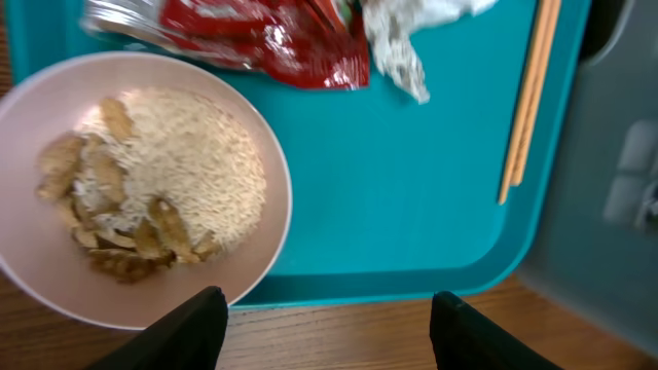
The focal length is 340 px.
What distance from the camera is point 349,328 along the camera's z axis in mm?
239

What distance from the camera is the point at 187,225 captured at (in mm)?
167

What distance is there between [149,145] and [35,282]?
0.073 m

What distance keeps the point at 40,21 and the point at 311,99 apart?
0.419 feet

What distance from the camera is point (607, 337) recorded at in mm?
314

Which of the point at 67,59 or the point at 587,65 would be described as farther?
the point at 587,65

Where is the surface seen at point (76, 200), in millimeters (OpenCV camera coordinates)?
(-121, 7, 157)

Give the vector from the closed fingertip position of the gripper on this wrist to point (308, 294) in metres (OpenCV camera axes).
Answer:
(-0.012, 0.034, 0.113)

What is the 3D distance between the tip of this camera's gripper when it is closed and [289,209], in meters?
0.076

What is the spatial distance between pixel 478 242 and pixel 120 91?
0.793ft

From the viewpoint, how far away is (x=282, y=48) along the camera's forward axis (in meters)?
0.159

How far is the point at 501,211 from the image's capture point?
244mm

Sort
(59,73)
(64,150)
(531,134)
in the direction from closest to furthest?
(59,73), (64,150), (531,134)

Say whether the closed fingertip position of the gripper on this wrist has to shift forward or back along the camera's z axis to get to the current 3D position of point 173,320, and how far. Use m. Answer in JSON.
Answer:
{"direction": "back", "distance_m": 0.024}

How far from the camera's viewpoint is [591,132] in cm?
21.0

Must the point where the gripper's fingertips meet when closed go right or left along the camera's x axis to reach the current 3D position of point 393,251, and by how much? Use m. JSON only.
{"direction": "right", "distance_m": 0.044}

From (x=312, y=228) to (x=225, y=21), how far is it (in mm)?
123

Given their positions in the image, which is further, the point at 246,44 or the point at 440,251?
the point at 440,251

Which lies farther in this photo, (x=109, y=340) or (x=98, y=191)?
(x=109, y=340)

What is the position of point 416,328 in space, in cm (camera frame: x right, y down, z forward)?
(6.6, 10.9, 25.4)

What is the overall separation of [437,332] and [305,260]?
132 mm

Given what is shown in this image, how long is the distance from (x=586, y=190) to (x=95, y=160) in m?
0.281

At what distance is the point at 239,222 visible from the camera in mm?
176

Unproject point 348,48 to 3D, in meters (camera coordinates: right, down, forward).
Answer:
(0.009, -0.069, 0.168)

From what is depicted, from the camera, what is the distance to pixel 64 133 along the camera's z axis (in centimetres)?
15.2

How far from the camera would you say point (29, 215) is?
0.473 ft

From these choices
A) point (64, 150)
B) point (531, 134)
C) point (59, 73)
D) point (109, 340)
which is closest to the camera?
point (59, 73)
